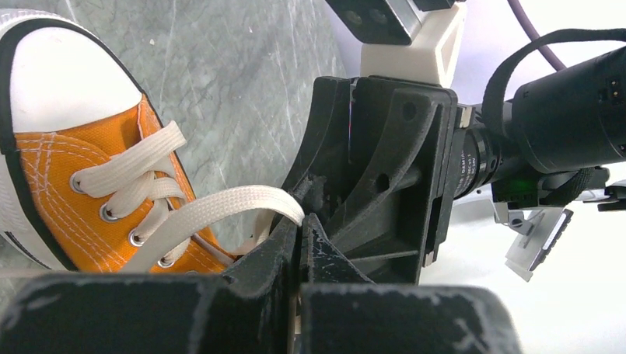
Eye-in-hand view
Can you measure pixel (182,156) to pixel (476,67)? Answer in cm.
=> I get 57.3 centimetres.
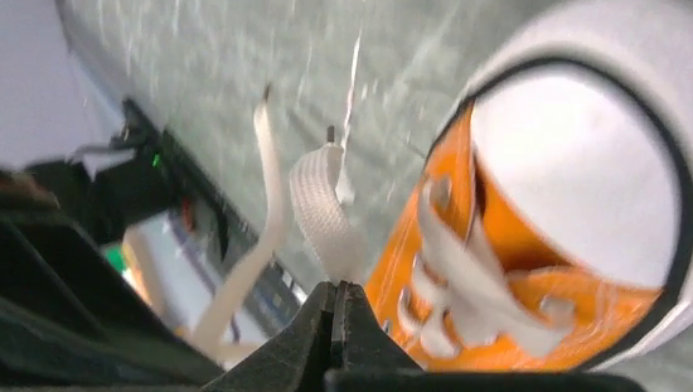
Can you measure pixel (643,270) to pixel (373,116)? Answer in cm.
=> I get 14.7 centimetres.
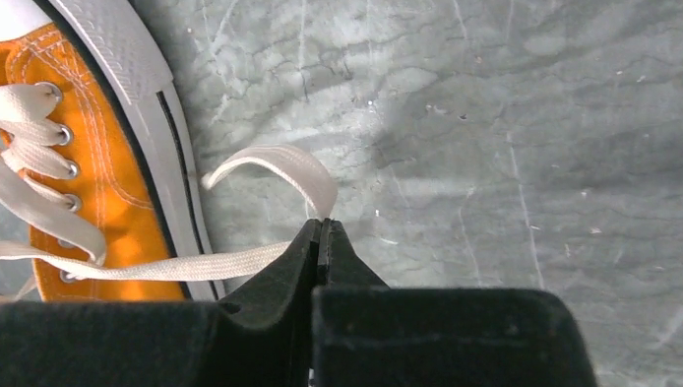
Can you measure pixel (629,348) to pixel (582,13)? Answer in cm.
=> I get 12.4 centimetres.
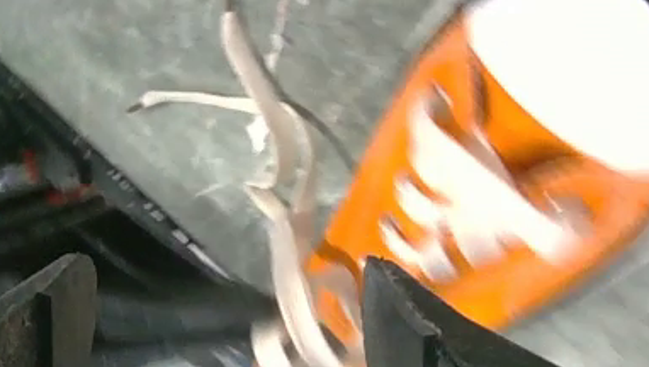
Can you measure pixel (169,109) to pixel (585,17)? Answer in cm.
=> I get 26.1 centimetres.
